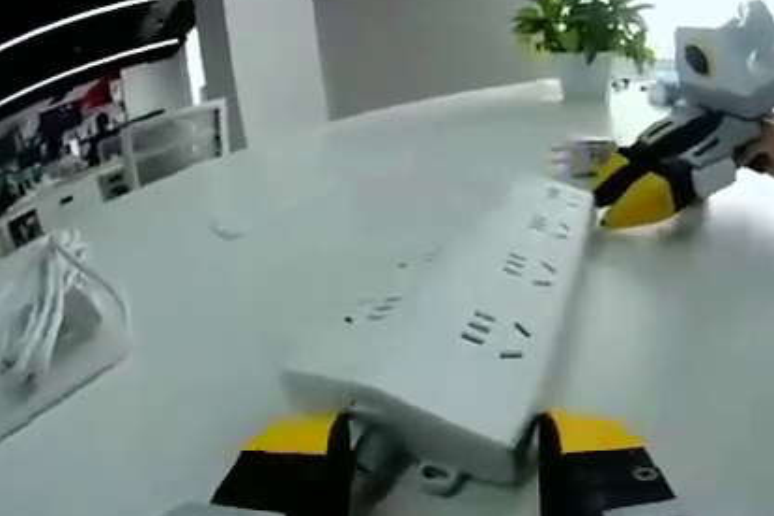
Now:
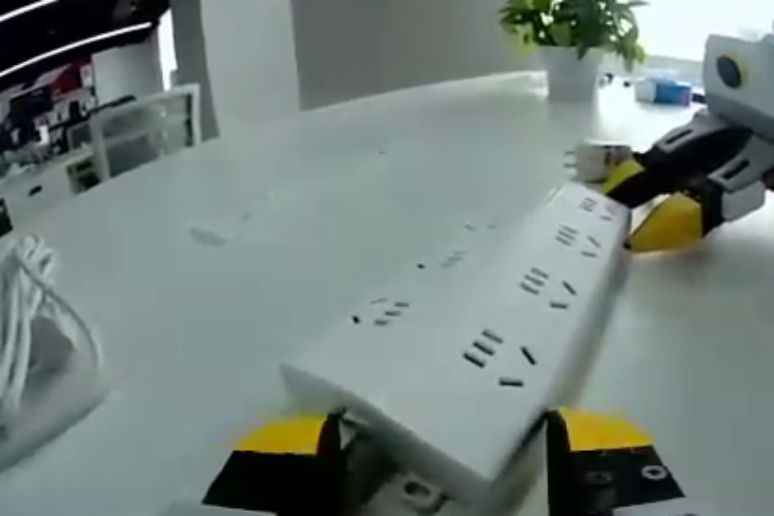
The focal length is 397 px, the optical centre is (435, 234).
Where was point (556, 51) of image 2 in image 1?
[566, 57]
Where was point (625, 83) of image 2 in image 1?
[641, 88]
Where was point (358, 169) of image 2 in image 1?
[368, 172]
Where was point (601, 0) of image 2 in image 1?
[608, 6]
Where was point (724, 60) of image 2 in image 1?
[691, 49]
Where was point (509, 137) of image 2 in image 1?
[515, 140]
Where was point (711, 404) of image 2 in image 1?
[668, 370]
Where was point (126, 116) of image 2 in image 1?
[155, 130]
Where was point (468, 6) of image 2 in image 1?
[488, 17]
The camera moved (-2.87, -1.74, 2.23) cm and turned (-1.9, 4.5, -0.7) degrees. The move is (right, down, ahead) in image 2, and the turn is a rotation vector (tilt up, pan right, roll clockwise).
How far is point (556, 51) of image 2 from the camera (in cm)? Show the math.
Match in image 1: (566, 57)
Lens distortion: too large to triangulate
Estimated depth ≈ 84.4 cm
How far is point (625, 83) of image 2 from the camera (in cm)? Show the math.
Match in image 1: (641, 88)
Lens distortion: too large to triangulate
Estimated depth ≈ 123.2 cm
